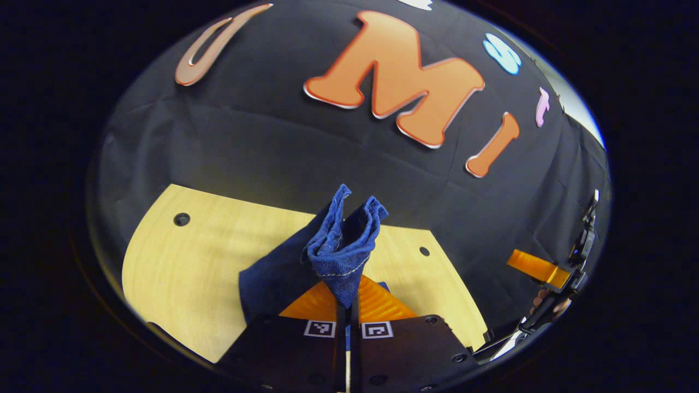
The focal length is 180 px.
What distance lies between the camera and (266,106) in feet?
0.88

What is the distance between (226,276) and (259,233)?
0.655ft

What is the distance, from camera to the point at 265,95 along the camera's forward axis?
25.0 cm

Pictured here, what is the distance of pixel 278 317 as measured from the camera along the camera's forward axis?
0.214 ft

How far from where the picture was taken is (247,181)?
40.4 cm

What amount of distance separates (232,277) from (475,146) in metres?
0.81

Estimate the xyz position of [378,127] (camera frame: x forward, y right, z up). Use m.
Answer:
(0.365, 0.067, 0.187)

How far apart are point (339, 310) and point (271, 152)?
0.38m

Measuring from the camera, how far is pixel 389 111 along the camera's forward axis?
321mm

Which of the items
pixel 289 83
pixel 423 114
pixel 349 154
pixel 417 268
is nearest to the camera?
pixel 289 83

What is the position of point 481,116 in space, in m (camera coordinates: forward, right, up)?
(0.326, 0.367, 0.261)

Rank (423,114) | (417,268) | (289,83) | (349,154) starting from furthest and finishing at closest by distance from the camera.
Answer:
(417,268) > (349,154) > (423,114) > (289,83)

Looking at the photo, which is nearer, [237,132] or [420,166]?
[237,132]

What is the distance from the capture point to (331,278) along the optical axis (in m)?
0.09

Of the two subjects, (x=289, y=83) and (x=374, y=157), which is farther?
(x=374, y=157)

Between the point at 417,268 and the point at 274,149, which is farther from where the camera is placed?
the point at 417,268

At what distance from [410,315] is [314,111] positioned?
377mm

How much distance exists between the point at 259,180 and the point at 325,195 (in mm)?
197

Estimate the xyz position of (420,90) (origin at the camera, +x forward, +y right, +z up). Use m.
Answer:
(0.280, 0.151, 0.262)

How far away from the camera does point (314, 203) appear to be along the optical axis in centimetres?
53.4

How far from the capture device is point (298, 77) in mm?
237

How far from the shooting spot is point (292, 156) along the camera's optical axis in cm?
38.3

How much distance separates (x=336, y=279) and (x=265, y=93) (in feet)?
1.17
